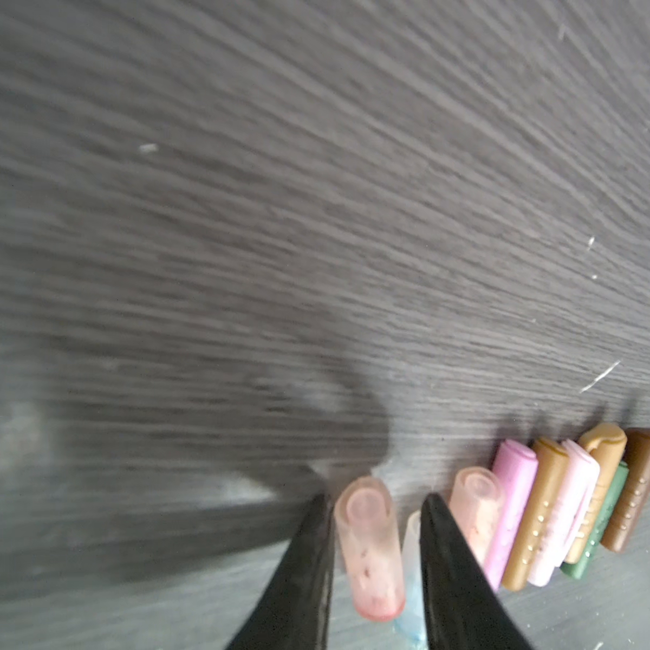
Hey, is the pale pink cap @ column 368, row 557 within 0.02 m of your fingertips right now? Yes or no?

Yes.

